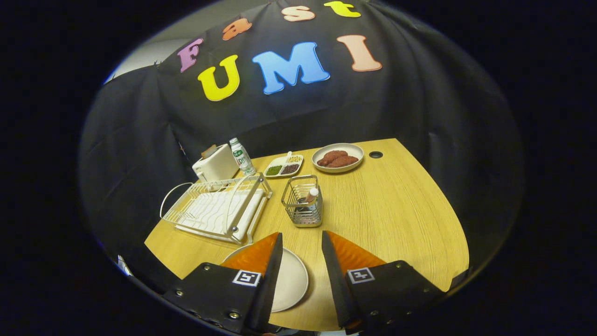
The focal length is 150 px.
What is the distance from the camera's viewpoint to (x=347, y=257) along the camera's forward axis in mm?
91

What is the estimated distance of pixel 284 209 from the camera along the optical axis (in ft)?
1.378

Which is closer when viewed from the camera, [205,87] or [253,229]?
[253,229]

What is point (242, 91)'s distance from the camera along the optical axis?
2.206ft

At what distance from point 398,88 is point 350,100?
0.945 ft

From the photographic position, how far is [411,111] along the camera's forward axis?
0.601 metres

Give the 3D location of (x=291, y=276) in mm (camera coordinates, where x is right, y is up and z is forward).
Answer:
(-22, -216, 221)

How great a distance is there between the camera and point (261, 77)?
2.034ft

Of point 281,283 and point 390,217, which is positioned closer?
point 281,283

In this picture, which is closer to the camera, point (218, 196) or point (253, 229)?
point (253, 229)

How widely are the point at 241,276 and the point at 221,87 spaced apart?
0.979 m

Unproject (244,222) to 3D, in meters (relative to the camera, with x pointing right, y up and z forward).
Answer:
(-0.158, -0.151, 0.374)

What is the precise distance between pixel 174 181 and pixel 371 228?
1.274 metres

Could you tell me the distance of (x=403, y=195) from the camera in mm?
345

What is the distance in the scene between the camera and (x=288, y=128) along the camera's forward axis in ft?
2.561

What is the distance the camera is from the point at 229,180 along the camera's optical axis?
1.670ft

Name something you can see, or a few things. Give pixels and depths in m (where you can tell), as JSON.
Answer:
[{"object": "white toaster", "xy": [215, 163], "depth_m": 0.582}, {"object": "cream plate", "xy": [291, 280], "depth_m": 0.211}, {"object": "white dish rack", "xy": [217, 207], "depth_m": 0.483}, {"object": "wire basket", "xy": [303, 201]}, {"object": "wooden table", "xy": [396, 219], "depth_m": 0.290}, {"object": "plastic bottle", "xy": [241, 156], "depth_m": 0.605}]

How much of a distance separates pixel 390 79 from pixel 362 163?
55.0cm
